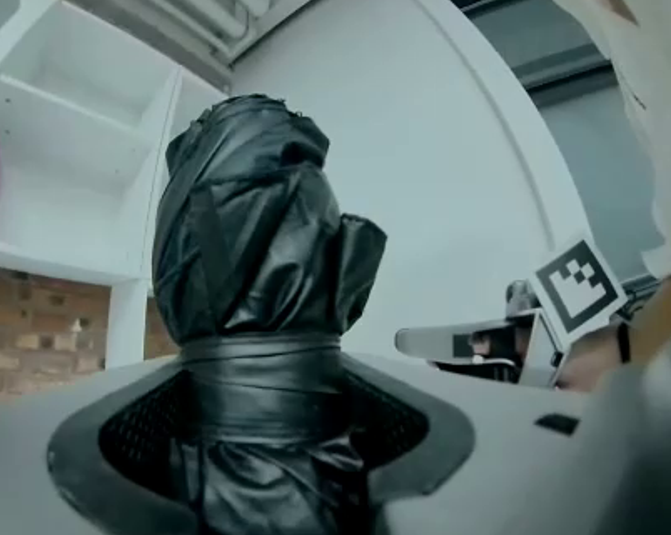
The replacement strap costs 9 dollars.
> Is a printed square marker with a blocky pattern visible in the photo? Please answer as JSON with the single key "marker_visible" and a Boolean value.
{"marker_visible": true}
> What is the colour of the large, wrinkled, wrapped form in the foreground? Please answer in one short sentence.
The wrapped form is black.
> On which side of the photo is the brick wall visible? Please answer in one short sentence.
The brick wall is visible on the left side.
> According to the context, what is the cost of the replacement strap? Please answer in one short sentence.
The replacement strap costs 9 dollars.
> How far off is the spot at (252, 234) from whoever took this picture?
about 8.2 centimetres
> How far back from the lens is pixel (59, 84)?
about 33.0 centimetres
